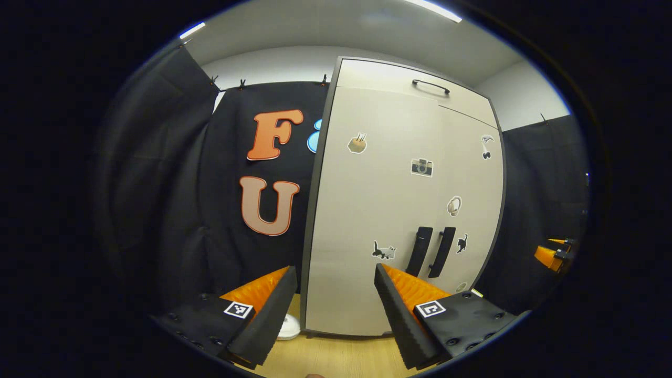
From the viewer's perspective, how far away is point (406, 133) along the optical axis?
0.332 m

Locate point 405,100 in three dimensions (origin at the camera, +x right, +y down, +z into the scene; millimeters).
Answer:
(177, -265, 340)

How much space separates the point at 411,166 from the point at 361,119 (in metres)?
0.159

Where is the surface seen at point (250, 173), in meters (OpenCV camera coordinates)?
(-0.431, -0.107, 0.774)

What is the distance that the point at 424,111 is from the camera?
33.7cm

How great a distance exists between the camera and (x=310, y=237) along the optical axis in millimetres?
334

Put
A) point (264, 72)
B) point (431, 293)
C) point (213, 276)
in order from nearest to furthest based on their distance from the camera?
point (431, 293) < point (213, 276) < point (264, 72)

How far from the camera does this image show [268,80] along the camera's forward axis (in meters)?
0.859

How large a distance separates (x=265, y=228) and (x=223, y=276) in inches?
20.27

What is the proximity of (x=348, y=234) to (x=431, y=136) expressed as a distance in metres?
0.318

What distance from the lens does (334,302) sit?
330mm

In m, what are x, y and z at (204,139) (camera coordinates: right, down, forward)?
(-0.726, -0.328, 0.680)

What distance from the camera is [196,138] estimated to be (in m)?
0.628

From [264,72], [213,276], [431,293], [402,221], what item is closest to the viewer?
[431,293]

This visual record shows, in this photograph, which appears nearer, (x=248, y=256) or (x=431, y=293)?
(x=431, y=293)

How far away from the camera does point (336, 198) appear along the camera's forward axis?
329 millimetres

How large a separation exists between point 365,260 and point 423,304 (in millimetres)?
278

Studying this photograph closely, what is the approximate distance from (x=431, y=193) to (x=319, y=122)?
706 millimetres

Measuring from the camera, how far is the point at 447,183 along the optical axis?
32.8 cm

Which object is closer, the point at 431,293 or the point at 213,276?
the point at 431,293

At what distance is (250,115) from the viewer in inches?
31.28

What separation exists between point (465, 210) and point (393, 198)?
21.6cm

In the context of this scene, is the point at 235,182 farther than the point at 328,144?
Yes
